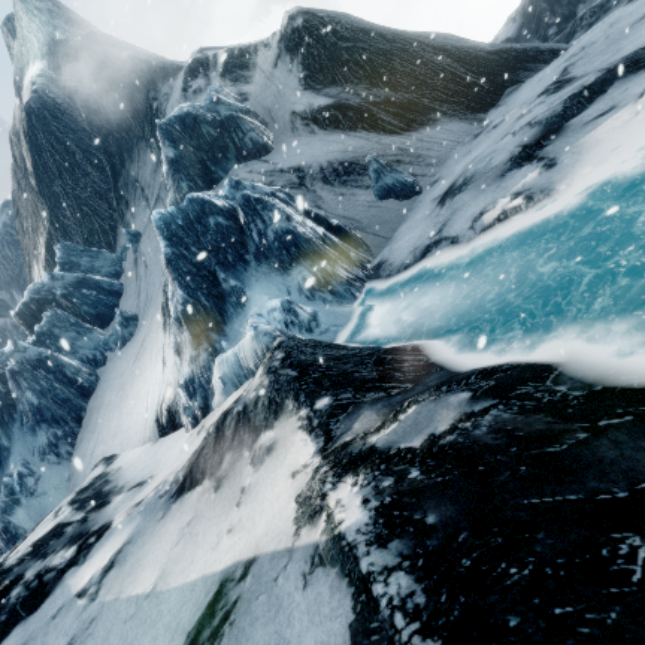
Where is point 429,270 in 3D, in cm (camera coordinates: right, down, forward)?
(244, -118, 1139)

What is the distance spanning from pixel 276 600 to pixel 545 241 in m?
7.33

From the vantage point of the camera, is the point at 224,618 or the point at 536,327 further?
the point at 536,327

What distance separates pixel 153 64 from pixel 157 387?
27.9 metres

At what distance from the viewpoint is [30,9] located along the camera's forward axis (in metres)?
42.5

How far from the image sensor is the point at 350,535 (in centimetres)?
365

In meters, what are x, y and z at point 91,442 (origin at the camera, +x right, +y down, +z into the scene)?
(-9.50, 4.94, 18.78)

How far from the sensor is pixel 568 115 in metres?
11.9

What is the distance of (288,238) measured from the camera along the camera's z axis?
1508 cm

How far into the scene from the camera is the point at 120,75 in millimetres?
36302

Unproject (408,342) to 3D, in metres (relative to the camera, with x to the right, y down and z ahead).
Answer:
(1.52, 0.38, 8.74)

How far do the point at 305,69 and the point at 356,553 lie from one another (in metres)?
25.7

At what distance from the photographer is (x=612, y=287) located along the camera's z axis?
20.5 feet

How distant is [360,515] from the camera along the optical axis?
3781 mm

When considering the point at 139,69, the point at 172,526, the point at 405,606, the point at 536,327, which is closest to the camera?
the point at 405,606

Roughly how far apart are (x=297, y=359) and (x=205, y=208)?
429 inches

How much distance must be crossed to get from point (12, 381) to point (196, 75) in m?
22.0

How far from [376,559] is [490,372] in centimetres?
296

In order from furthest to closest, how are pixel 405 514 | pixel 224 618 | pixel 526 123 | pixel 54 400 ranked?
pixel 54 400 → pixel 526 123 → pixel 224 618 → pixel 405 514

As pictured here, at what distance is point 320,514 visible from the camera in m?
4.23

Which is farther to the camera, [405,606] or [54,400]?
[54,400]

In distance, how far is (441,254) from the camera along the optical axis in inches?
449
